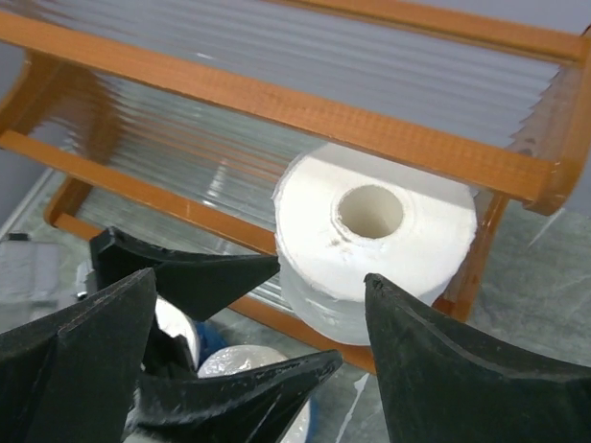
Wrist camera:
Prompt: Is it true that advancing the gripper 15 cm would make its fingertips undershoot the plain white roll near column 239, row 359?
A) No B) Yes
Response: A

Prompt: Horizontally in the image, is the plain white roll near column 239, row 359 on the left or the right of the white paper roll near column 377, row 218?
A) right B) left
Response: B

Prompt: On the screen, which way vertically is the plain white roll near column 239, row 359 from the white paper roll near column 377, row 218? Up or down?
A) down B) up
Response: A

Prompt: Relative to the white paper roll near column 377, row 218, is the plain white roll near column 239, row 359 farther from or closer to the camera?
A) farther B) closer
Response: A

